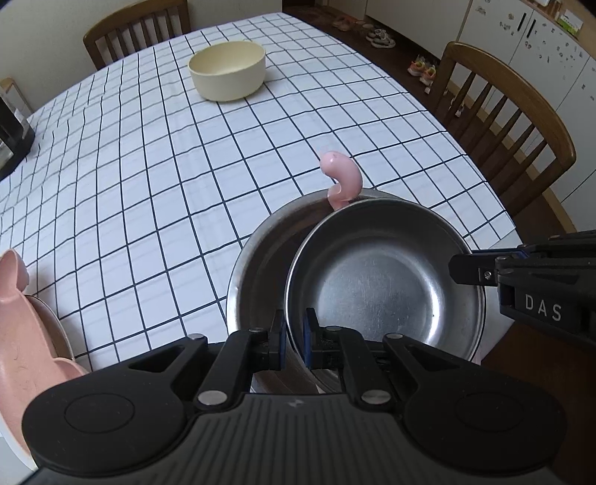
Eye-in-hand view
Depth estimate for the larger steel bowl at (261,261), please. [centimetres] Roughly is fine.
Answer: 19 cm.
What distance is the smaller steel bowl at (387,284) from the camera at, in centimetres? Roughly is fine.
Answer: 18 cm.
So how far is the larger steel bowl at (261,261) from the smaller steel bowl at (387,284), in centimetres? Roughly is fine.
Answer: 9 cm.
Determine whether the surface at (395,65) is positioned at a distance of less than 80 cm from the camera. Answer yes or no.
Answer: No.
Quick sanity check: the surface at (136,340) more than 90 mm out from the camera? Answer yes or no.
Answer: Yes.
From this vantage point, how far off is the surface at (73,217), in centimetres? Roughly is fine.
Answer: 27 cm.
